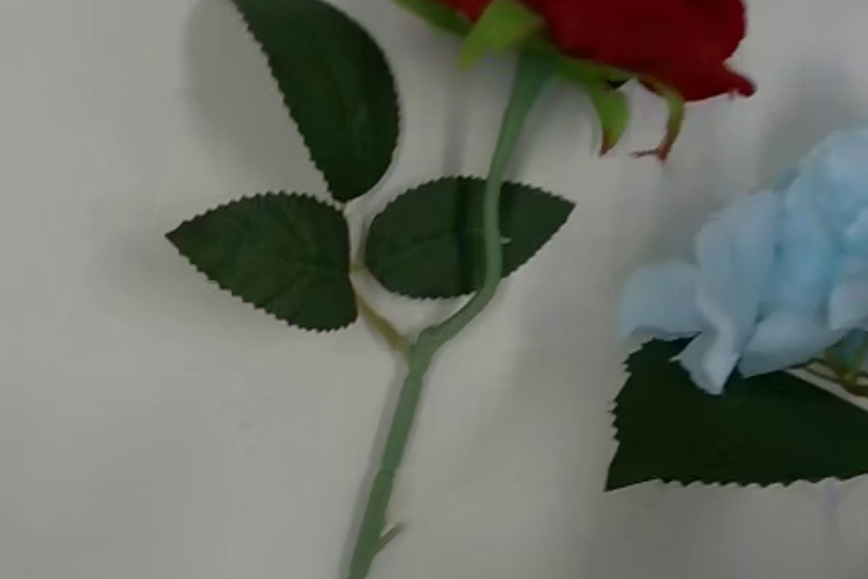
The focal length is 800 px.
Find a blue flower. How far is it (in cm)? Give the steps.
Position in the image: (797, 269)
Edges: (729, 206), (824, 348)
Span in the image = √((824 − 729)² + (348 − 206)²) = 171 px
Physical span ≈ 4.4 cm
Depth = focal length × physical span ÷ span in the image = 800 × 4.4 ÷ 171 = 20.6 cm
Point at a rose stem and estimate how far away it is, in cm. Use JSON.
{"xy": [529, 74], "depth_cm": 21.9}
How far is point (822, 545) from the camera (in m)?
0.262
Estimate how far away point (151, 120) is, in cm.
21.2
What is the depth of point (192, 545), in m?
0.234
